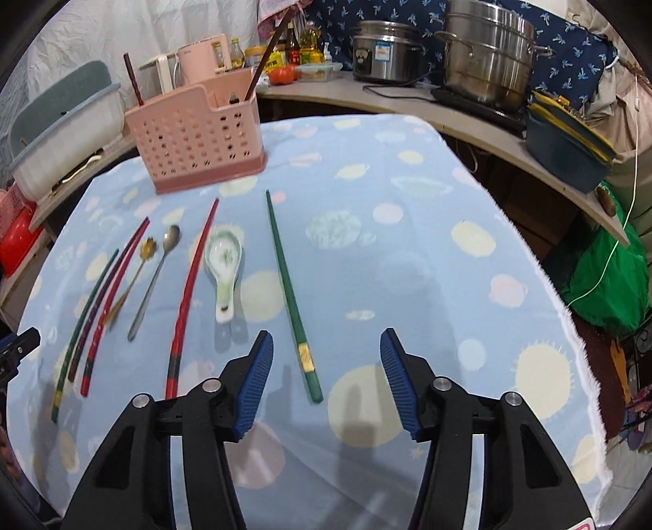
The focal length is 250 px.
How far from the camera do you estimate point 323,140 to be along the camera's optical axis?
0.36m

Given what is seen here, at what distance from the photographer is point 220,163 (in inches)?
11.80

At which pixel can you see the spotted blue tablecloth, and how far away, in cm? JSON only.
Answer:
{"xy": [407, 253], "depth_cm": 21.2}

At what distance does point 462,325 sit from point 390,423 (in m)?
0.09

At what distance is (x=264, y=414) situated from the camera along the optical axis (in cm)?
13.9

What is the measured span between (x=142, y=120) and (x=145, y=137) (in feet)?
0.09

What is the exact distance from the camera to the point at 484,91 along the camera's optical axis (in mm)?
437

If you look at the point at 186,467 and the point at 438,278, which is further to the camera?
the point at 438,278

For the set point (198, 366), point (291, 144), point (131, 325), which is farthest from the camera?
point (291, 144)

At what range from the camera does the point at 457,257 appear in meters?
0.20

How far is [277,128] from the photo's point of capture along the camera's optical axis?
418mm

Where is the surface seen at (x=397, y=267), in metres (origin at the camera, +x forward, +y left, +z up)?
(0.203, -0.058, 0.005)

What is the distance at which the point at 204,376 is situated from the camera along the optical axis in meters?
0.16

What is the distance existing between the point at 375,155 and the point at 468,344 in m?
0.27

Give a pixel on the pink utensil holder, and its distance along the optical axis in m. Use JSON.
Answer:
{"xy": [195, 138], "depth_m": 0.261}

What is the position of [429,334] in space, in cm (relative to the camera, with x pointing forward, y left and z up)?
(16.4, -7.1, -4.2)

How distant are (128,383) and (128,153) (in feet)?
1.91

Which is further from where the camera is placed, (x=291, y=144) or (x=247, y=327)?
(x=291, y=144)

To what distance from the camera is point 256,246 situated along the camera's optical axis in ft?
0.77
